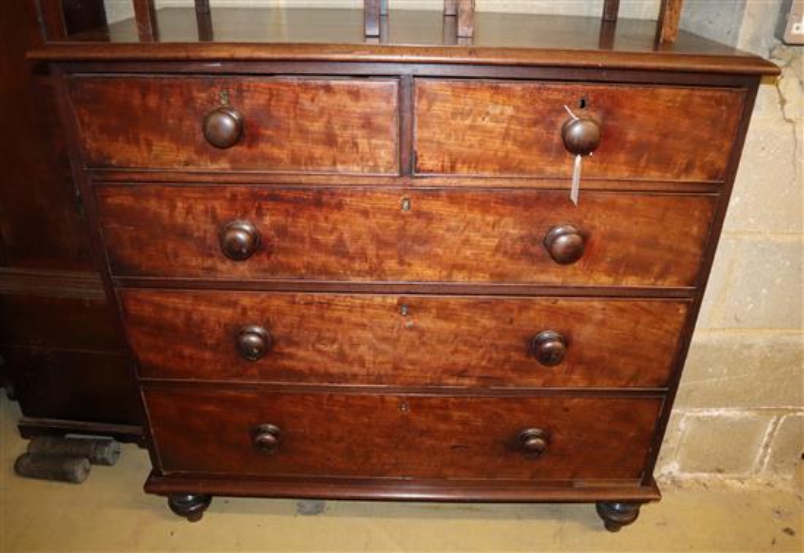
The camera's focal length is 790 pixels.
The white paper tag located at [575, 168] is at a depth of 1.27m.
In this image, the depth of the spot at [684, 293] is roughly 1.39m.
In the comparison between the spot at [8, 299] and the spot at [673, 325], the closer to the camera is the spot at [673, 325].
